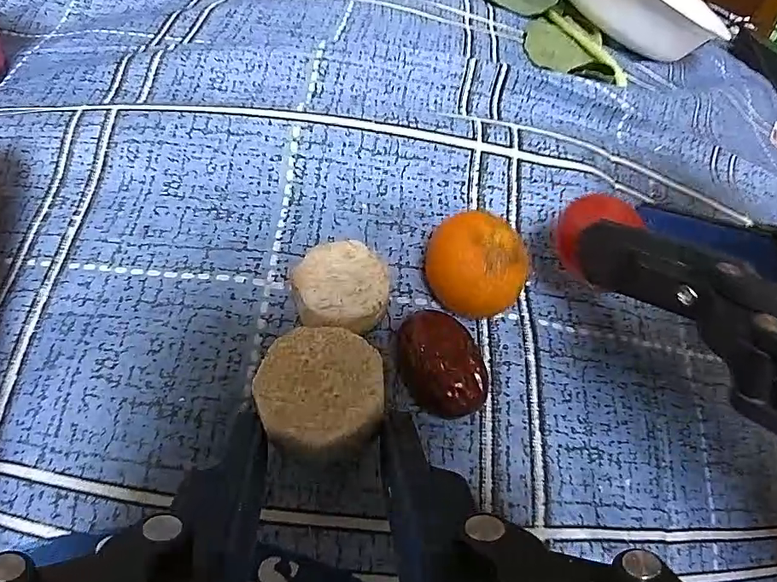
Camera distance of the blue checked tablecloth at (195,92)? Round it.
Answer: The camera is 0.21 m from the blue checked tablecloth at (195,92).
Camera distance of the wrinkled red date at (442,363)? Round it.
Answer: The camera is 0.13 m from the wrinkled red date at (442,363).
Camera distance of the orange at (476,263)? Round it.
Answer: The camera is 0.15 m from the orange at (476,263).
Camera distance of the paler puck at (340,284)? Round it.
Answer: The camera is 0.15 m from the paler puck at (340,284).
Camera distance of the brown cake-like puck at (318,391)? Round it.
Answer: The camera is 0.11 m from the brown cake-like puck at (318,391).
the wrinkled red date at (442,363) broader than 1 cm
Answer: Yes.
